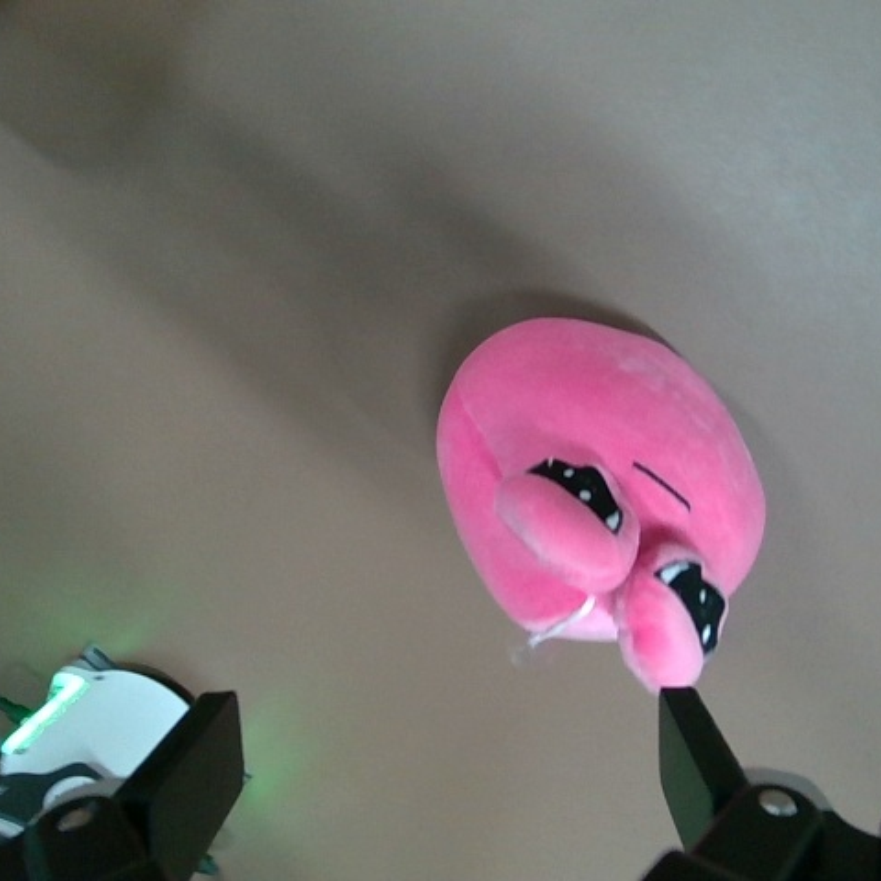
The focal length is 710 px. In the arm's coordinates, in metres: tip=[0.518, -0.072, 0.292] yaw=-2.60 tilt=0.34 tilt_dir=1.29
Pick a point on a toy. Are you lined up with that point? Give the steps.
Toy: at (601, 481)
Spot straight below the gripper: (543, 501)
Error right in the image ~ 0.019 m
Error up in the image ~ -0.003 m
Image right, in the arm's axes = (cos(yaw), sin(yaw)) = (cos(-2.60), sin(-2.60)) = (-0.857, -0.516)
Image up, in the arm's axes = (-sin(yaw), cos(yaw)) = (0.516, -0.857)
Move = error right * image right + error up * image up = 0.019 * (-0.857, -0.516) + (-0.003) * (0.516, -0.857) = (-0.018, -0.007) m
New position = tip + move = (0.518, -0.072) + (-0.018, -0.007) = (0.500, -0.079) m
Length of the move = sqrt((-0.018)**2 + (-0.007)**2) = 0.019 m
Lined up (within 0.02 m)? 0.019 < 0.02, so yes
